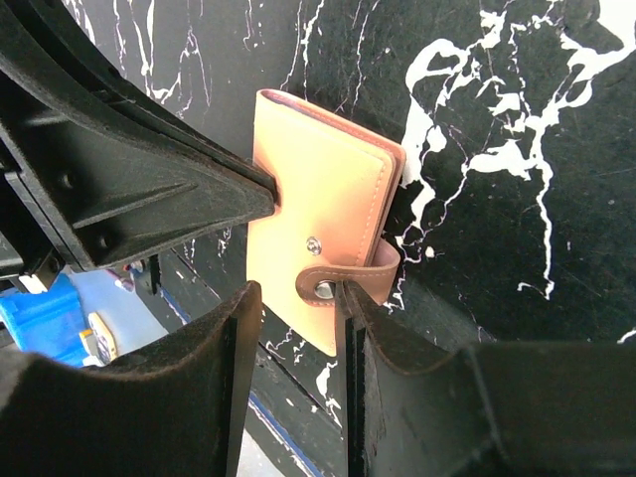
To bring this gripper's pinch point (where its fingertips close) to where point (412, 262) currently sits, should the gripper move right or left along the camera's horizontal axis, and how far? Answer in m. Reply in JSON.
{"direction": "right", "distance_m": 0.047}

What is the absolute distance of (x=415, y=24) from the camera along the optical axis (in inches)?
4.99

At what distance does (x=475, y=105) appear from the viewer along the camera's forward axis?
12.2cm

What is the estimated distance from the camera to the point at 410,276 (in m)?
0.16

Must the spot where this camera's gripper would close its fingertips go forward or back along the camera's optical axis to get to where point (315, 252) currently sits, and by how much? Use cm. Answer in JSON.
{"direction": "forward", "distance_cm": 2.1}

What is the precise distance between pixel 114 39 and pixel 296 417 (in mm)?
303

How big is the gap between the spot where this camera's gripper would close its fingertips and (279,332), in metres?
0.11

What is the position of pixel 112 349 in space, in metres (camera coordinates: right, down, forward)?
(-0.346, 0.180, 0.652)

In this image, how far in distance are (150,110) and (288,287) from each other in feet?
0.32

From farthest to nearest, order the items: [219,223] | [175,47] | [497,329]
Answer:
[175,47]
[219,223]
[497,329]

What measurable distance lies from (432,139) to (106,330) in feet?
2.21

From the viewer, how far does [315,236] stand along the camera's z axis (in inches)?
6.59

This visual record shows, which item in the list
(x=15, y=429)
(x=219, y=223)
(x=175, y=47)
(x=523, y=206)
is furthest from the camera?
(x=175, y=47)

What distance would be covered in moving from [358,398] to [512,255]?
73 millimetres

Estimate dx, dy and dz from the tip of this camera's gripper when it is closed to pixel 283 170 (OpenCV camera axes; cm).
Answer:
(-0.7, -4.8, 2.0)

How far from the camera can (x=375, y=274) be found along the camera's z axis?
0.16 metres

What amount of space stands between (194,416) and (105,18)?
1.023ft

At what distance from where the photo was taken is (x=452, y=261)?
0.15 metres

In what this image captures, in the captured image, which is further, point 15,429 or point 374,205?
point 374,205

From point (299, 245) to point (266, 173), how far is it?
0.118ft

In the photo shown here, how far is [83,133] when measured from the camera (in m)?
0.14

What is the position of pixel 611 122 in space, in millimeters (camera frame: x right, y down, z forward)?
(76, -31, 100)

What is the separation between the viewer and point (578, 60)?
10.1 cm

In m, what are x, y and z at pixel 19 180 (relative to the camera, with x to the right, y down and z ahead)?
(-0.102, -0.021, 0.131)

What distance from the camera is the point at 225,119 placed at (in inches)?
8.55

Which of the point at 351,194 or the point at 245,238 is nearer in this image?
the point at 351,194
